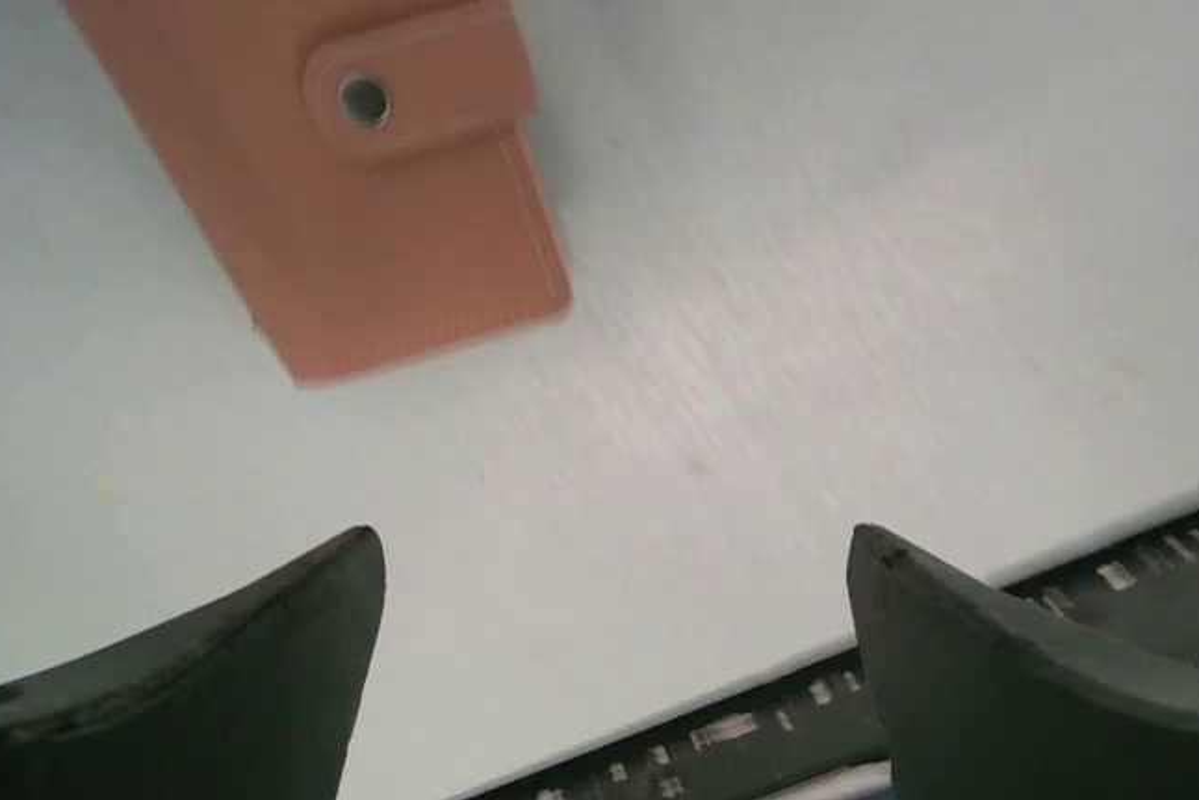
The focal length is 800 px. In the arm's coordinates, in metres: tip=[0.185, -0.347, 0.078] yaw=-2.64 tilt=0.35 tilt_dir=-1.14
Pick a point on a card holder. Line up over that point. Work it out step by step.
Card holder: pixel (372, 186)
Spot straight below the gripper: (608, 381)
Offset right in the image ≈ -0.047 m
Offset up in the image ≈ 0.056 m
Image right, in the arm's axes = (cos(yaw), sin(yaw)) = (cos(-2.64), sin(-2.64)) = (-0.877, -0.481)
Image up, in the arm's axes = (-sin(yaw), cos(yaw)) = (0.481, -0.877)
Move = offset right × image right + offset up × image up = -0.047 × (-0.877, -0.481) + 0.056 × (0.481, -0.877) = (0.068, -0.027) m
New position = tip + move = (0.185, -0.347) + (0.068, -0.027) = (0.253, -0.374) m
Length of the move = √(0.068² + (-0.027)²) = 0.073 m
Lined up to begin with (within 0.02 m)? 0.073 ≥ 0.02, so no
